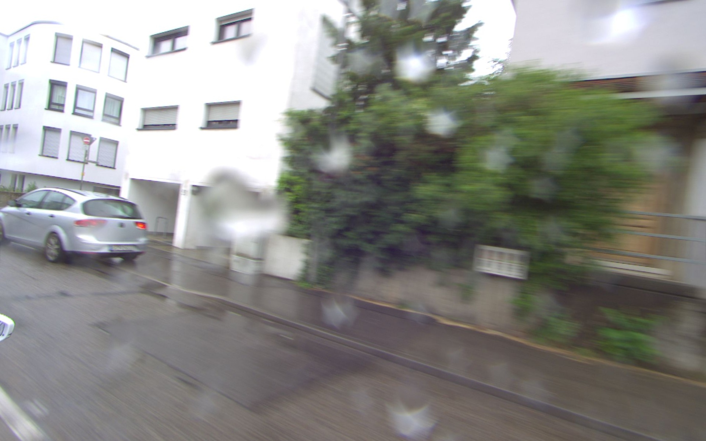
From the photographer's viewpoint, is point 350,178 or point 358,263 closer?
point 350,178

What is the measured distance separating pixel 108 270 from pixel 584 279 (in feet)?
30.0

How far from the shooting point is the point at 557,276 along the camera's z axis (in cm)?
571

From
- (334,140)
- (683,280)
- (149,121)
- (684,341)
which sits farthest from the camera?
(149,121)

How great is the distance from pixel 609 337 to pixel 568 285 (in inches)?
35.3

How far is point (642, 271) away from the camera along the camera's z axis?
6.41 metres

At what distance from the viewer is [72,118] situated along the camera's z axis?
891 inches

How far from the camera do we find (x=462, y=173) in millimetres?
6026

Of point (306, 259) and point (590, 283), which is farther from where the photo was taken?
point (306, 259)

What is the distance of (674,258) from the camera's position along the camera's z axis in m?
6.19

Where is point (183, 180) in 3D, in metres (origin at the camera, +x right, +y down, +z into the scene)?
(-6.01, -1.67, 12.71)

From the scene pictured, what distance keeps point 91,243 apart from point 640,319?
32.1 feet

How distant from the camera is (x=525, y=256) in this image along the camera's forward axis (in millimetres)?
5988

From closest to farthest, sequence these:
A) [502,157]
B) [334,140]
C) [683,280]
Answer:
[502,157]
[683,280]
[334,140]

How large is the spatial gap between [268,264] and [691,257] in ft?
27.4

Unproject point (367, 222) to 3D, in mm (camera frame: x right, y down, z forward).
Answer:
(271, -151, 7443)

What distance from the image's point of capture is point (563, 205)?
17.8ft

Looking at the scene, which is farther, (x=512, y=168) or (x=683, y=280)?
(x=683, y=280)

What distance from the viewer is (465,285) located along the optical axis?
6419 millimetres

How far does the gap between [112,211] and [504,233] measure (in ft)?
26.1

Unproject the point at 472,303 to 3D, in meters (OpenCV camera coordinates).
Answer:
(2.10, 1.25, 6.46)

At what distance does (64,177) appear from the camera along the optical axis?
22708 millimetres

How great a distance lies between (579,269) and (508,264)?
1015 millimetres
